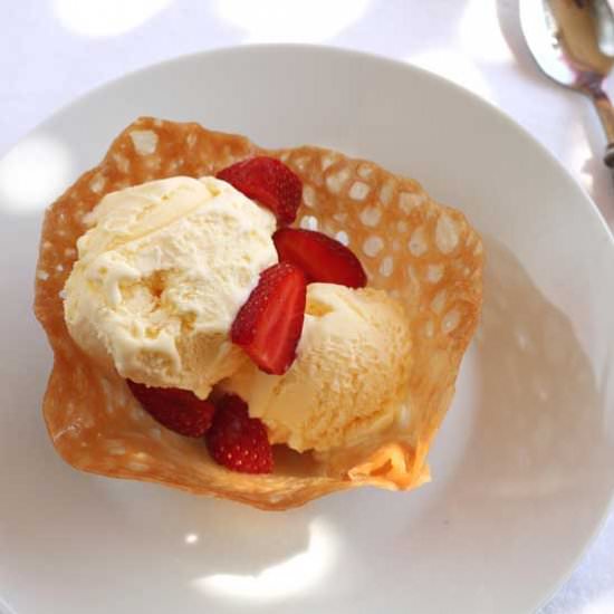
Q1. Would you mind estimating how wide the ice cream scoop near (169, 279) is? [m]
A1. 0.059 m

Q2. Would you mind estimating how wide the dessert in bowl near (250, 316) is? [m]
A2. 0.130 m

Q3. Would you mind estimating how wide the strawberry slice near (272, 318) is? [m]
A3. 0.018 m

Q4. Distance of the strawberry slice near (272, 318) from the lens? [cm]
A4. 38.9 cm

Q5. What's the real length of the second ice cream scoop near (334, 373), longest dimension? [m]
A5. 0.056 m

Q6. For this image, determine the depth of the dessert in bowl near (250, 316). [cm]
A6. 38.7 cm

